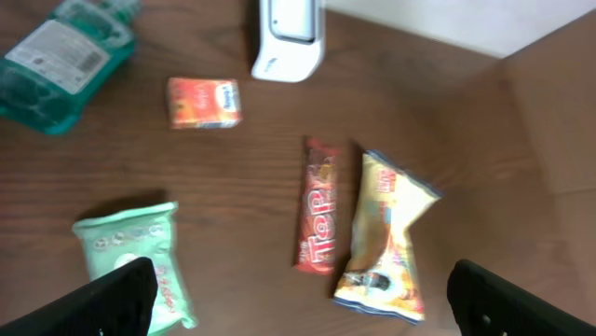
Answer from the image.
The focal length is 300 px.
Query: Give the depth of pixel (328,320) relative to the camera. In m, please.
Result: 0.390 meters
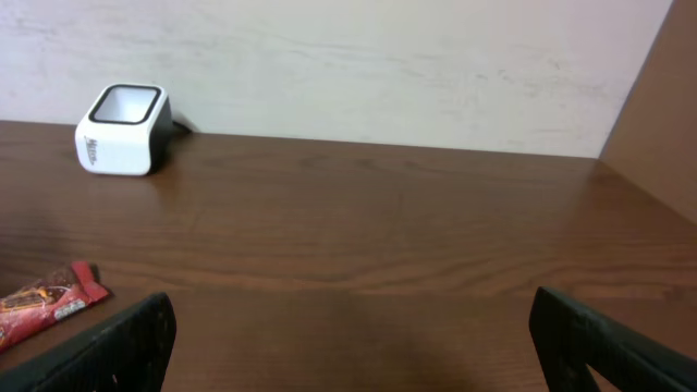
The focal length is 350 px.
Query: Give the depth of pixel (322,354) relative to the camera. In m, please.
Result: 0.268 meters
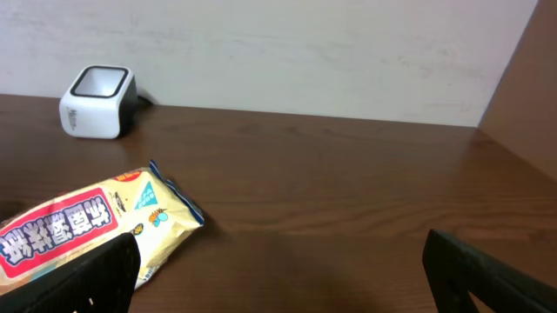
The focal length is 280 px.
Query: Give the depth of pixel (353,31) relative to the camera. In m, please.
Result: 0.554 meters
